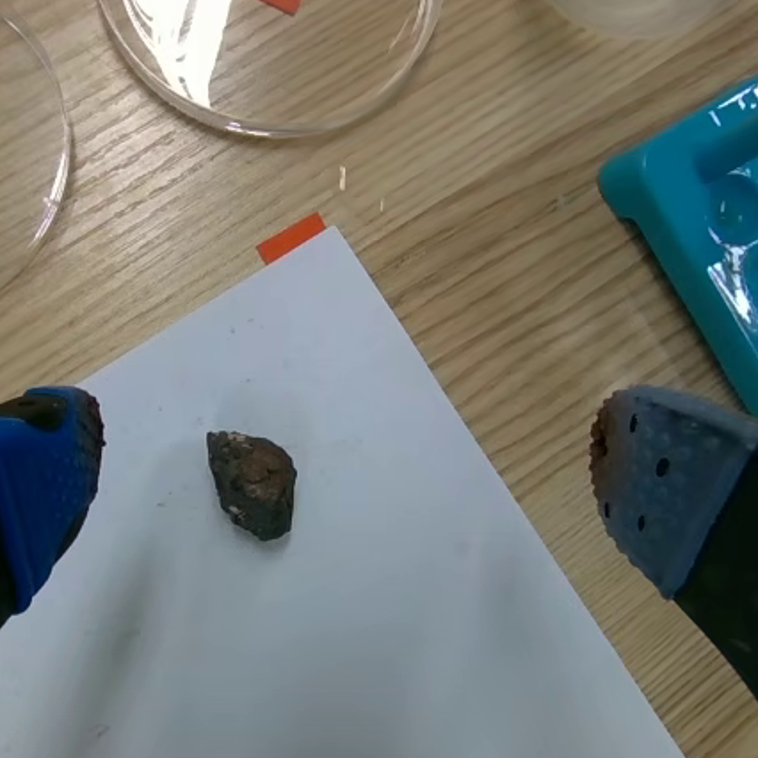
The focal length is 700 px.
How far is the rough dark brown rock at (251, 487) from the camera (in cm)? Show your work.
Actual size ~ 2.4 cm
Opposite edges: (251, 436), (251, 532)
Apparent size = 532 - 436 = 96 px
Distance = focal length * actual size / apparent size = 700 * 2.4 / 96 = 17.5 cm
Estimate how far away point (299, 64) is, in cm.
18.8
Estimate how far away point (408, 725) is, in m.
0.18
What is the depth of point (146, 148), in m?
0.18
